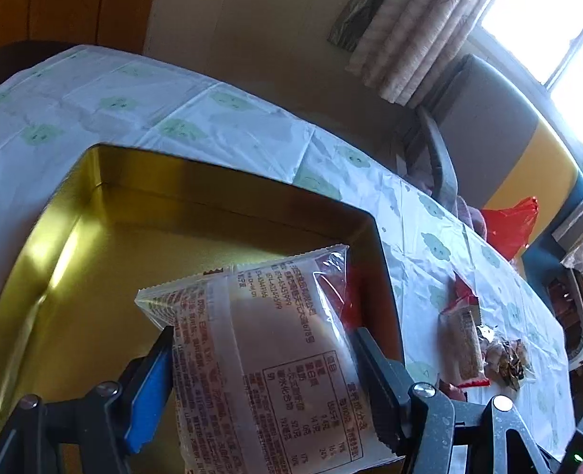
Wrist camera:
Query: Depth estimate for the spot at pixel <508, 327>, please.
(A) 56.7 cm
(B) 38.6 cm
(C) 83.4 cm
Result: B
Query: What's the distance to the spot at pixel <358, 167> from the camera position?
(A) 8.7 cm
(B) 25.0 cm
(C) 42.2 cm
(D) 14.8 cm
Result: C
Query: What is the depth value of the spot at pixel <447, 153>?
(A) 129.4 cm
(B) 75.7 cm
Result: B
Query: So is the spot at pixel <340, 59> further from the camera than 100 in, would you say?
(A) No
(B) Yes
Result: A
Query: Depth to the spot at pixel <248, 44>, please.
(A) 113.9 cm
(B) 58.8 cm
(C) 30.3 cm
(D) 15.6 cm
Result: A
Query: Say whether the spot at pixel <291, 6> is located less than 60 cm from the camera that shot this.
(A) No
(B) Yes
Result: A
